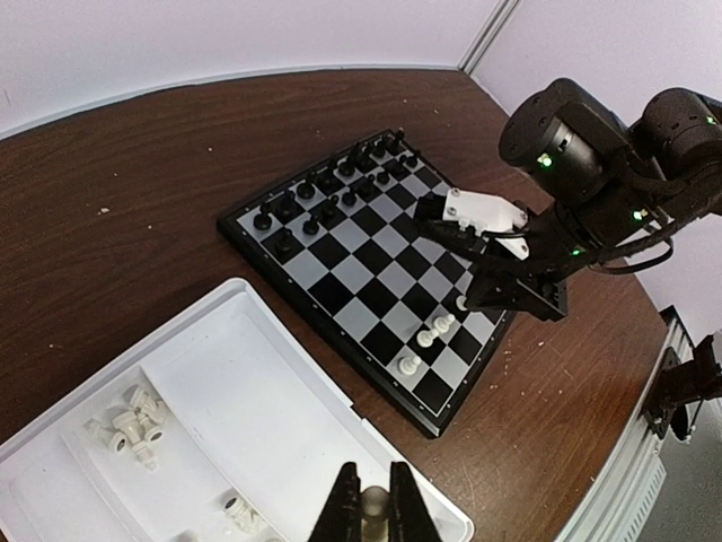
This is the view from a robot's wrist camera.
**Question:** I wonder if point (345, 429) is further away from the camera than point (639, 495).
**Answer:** No.

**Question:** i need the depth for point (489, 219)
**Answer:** 11.1 in.

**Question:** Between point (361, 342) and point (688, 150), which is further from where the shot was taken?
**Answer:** Point (361, 342).

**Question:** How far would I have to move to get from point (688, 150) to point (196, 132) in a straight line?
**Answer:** 18.4 in.

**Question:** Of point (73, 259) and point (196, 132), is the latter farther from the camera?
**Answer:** Yes.

